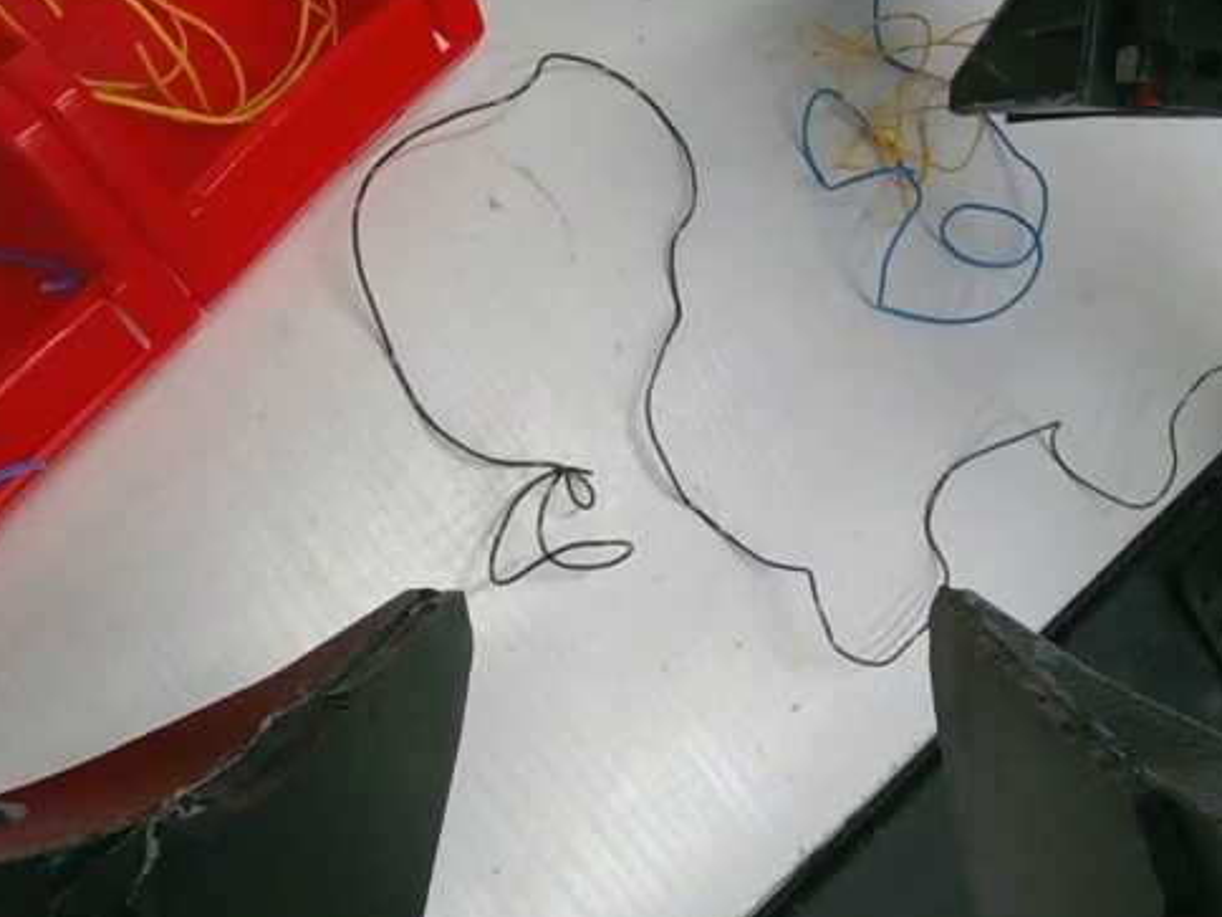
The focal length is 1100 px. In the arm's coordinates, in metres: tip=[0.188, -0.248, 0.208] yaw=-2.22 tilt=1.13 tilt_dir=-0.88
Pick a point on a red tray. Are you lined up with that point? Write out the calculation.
Red tray: pixel (26, 357)
Going straight down, the gripper lands at: (421, 665)
Gap right in the picture ≈ -0.102 m
Gap up in the picture ≈ 0.065 m
Picture right, in the arm's axes = (cos(yaw), sin(yaw)) = (cos(-2.22), sin(-2.22)) = (-0.605, -0.797)
Picture up, in the arm's axes = (-sin(yaw), cos(yaw)) = (0.797, -0.605)
Move = gap right × picture right + gap up × picture up = -0.102 × (-0.605, -0.797) + 0.065 × (0.797, -0.605) = (0.114, 0.042) m
Target = tip + move = (0.188, -0.248) + (0.114, 0.042) = (0.302, -0.206) m
Length of the move = √(0.114² + 0.042²) = 0.121 m
Lined up (within 0.02 m)? 0.121 ≥ 0.02, so no
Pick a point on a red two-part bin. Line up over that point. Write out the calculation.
Red two-part bin: pixel (145, 198)
Going straight down, the gripper lands at: (421, 665)
Gap right in the picture ≈ -0.081 m
Gap up in the picture ≈ 0.102 m
Picture right, in the arm's axes = (cos(yaw), sin(yaw)) = (cos(-2.22), sin(-2.22)) = (-0.605, -0.797)
Picture up, in the arm's axes = (-sin(yaw), cos(yaw)) = (0.797, -0.605)
Move = gap right × picture right + gap up × picture up = -0.081 × (-0.605, -0.797) + 0.102 × (0.797, -0.605) = (0.130, 0.003) m
Target = tip + move = (0.188, -0.248) + (0.130, 0.003) = (0.318, -0.245) m
Length of the move = √(0.130² + 0.003²) = 0.130 m
Lined up to begin with (within 0.02 m)? 0.130 ≥ 0.02, so no
